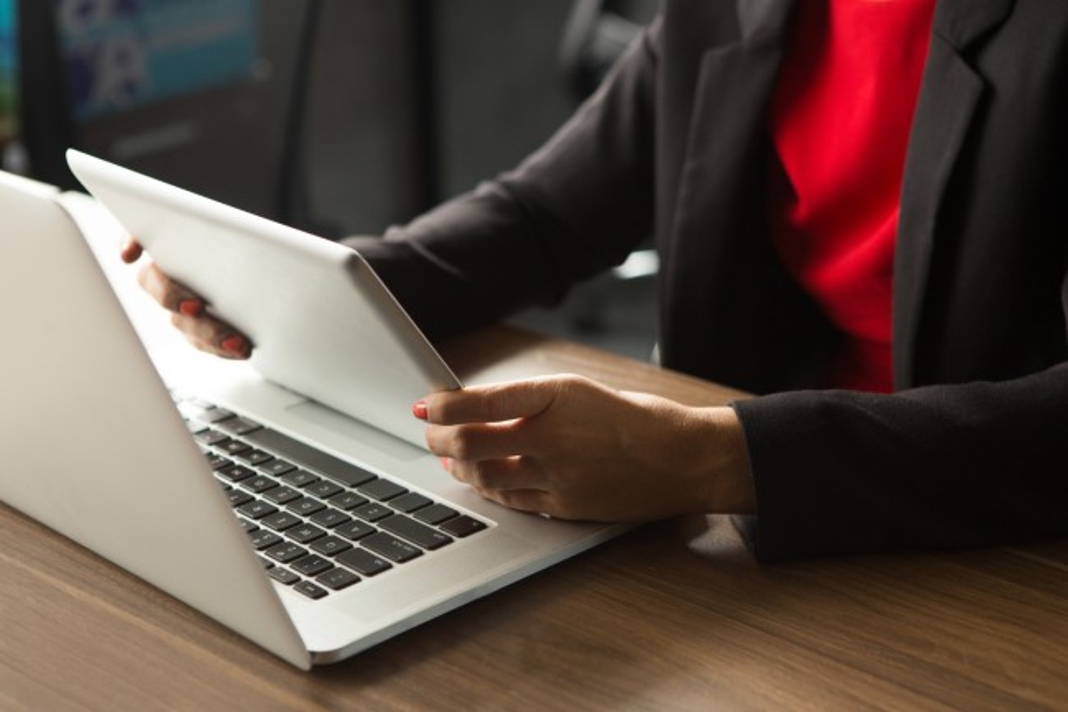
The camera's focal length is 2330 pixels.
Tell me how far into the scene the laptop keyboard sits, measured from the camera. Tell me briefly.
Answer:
The depth of the laptop keyboard is 4.8 feet.
